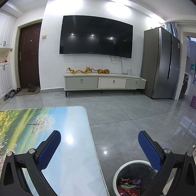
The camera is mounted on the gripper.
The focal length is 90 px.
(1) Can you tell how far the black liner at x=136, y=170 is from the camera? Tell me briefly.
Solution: About 36.6 cm from the camera.
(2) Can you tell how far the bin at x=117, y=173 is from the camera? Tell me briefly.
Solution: About 30.6 cm from the camera.
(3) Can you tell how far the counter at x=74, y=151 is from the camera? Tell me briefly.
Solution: About 21.9 cm from the camera.
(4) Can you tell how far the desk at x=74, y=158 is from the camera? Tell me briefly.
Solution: About 19.6 cm from the camera.
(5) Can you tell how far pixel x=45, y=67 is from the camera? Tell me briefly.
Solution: About 167.6 cm from the camera.
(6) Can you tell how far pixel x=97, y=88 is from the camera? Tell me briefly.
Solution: About 183.5 cm from the camera.
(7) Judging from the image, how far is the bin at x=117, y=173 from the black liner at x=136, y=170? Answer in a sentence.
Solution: My estimate is 15.5 cm.
